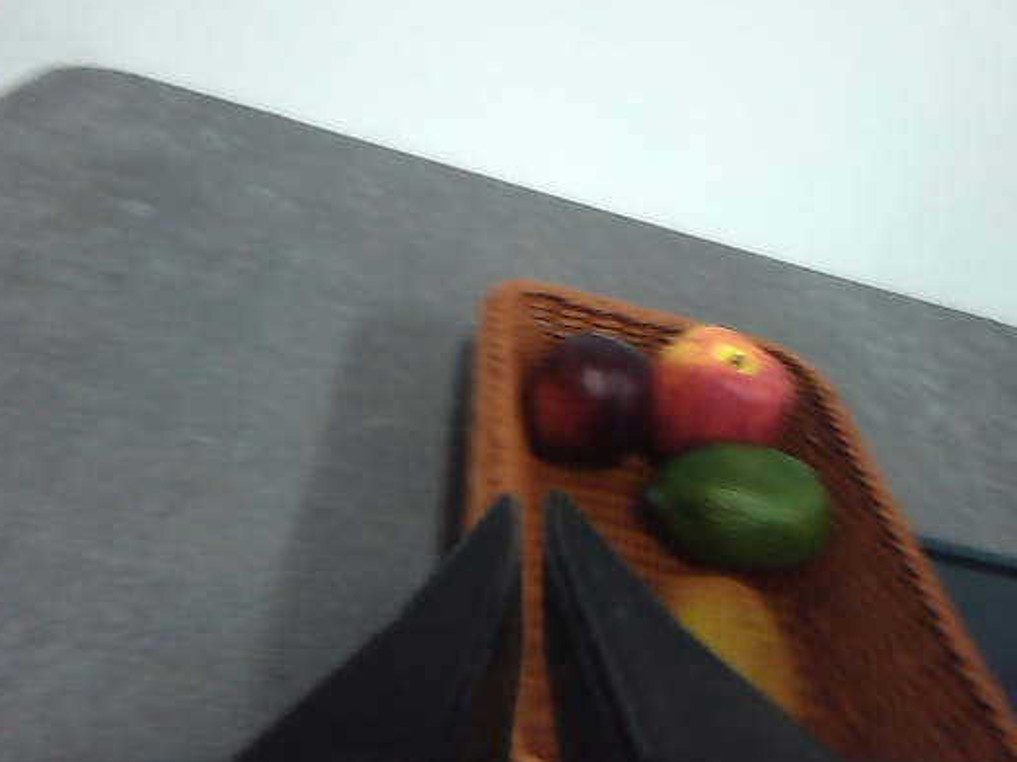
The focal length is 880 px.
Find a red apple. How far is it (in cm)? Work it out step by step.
Pixel: (725, 388)
Opposite edges: (652, 391), (796, 381)
Apparent size = sqrt((796 - 652)^2 + (391 - 381)^2) = 144 px
Real size ≈ 7.1 cm
Distance = focal length * real size / apparent size = 880 * 7.1 / 144 = 43.4 cm
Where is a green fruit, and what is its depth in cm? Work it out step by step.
Pixel: (745, 505)
Opposite edges: (644, 495), (830, 521)
Apparent size = sqrt((830 - 644)^2 + (521 - 495)^2) = 188 px
Real size ≈ 8.1 cm
Distance = focal length * real size / apparent size = 880 * 8.1 / 188 = 37.9 cm
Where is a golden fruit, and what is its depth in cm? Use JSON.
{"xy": [737, 626], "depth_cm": 31.0}
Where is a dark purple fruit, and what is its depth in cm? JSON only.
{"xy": [585, 400], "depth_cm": 40.6}
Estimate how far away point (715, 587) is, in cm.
32.5
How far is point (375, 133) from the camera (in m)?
0.73
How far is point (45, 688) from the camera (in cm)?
27.2
